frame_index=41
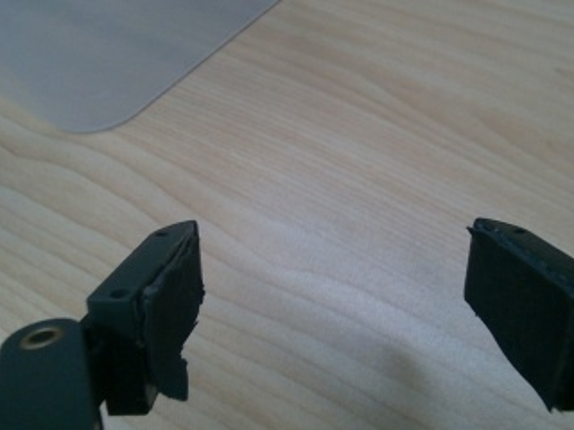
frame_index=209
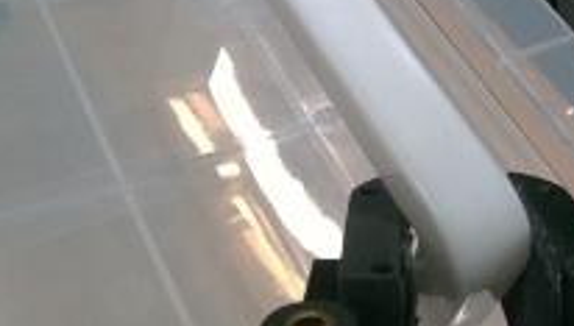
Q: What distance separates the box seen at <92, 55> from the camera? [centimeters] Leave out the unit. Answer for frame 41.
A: 22
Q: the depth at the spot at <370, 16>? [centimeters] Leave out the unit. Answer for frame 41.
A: 23
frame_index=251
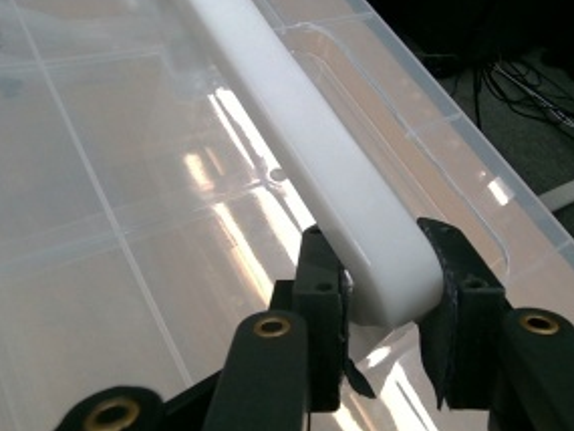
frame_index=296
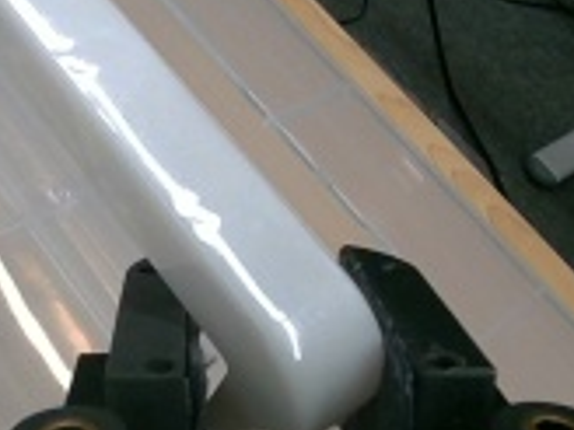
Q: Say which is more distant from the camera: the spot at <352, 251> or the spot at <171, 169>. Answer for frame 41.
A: spot at <171, 169>
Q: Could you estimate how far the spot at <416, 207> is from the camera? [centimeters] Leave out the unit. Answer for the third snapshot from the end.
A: 9
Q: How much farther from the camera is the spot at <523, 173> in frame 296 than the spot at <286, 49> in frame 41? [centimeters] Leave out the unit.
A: 123
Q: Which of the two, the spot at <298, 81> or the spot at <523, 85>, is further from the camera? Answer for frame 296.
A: spot at <523, 85>
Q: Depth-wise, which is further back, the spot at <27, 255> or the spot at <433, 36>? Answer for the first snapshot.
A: spot at <433, 36>
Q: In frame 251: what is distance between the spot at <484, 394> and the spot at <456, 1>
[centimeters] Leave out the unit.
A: 158
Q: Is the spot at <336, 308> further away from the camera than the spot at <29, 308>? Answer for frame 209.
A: No.
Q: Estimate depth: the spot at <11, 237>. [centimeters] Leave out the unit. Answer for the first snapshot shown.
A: 16
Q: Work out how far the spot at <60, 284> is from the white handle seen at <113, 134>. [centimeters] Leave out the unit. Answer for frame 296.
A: 25
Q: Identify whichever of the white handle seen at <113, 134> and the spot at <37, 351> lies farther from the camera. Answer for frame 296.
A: spot at <37, 351>
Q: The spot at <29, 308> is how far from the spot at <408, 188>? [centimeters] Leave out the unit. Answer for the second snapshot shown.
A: 23
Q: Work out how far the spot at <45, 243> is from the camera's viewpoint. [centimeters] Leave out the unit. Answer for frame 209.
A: 30
